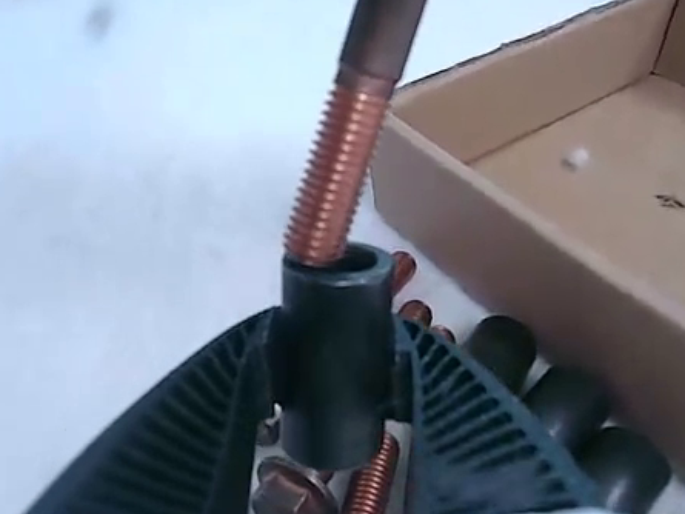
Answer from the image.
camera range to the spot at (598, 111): 10.3 inches.
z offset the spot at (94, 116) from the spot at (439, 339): 6.9 inches.
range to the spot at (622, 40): 9.9 inches.
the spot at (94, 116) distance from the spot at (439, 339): 8.9 inches.
